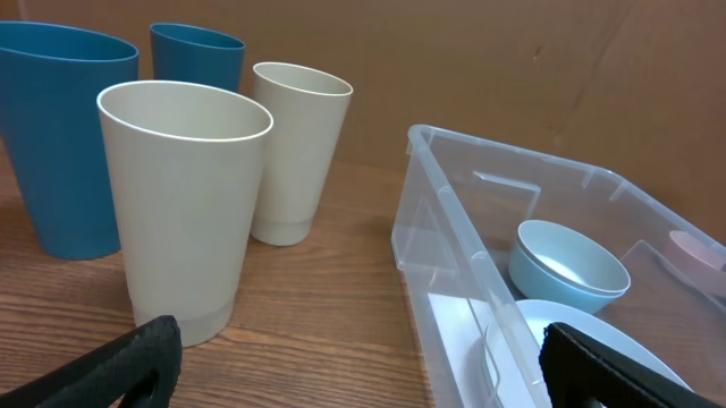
[request] In a list sorted by increasing x-coordinate, would an object exactly at the image centre come before or after the blue cup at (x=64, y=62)?
A) after
B) before
[reply] A
[request] After the wrist spins the camera 360 degrees about its viewing axis, where does the white plate at (x=542, y=312) appear, left or right?
A) left
B) right
[reply] B
[request] From the viewpoint of someone looking back toward the camera, is the white plate at (x=542, y=312) on their left or right?
A) left
B) right
[reply] A
[request] Would pushing the blue cup toward the gripper mean moving it rightward in the camera's view?
A) yes
B) no
[reply] A
